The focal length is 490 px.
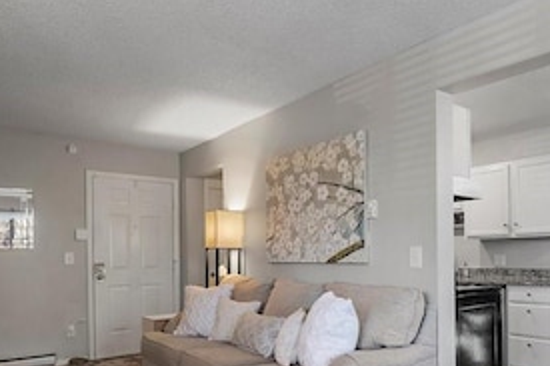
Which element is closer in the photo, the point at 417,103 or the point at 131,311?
the point at 417,103

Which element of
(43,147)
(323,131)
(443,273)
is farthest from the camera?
(43,147)

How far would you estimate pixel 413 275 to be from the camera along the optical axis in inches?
119

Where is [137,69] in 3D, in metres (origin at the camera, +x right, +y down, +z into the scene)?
(-0.93, -0.75, 3.67)

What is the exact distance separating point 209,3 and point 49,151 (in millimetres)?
3437

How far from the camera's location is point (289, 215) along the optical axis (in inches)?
162

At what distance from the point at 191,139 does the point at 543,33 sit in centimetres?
380

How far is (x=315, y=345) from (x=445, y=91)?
172 cm

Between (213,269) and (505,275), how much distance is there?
3279mm

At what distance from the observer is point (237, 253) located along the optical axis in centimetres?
532

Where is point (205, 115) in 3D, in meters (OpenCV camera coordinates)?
(-0.61, -0.57, 4.69)

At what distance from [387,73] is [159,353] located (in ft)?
8.52

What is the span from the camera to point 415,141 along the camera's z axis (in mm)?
3084

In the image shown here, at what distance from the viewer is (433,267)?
2.88m

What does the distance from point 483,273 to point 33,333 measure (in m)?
4.82

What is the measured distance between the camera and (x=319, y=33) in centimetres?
304

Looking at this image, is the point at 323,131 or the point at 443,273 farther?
the point at 323,131

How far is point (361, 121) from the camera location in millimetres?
3549

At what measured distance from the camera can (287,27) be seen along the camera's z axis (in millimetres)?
2976

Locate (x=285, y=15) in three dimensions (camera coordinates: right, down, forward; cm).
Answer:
(7, -88, 284)

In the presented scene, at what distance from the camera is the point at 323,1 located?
2.67 meters

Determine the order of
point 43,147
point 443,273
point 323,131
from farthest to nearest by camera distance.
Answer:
point 43,147, point 323,131, point 443,273

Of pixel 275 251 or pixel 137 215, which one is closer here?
pixel 275 251
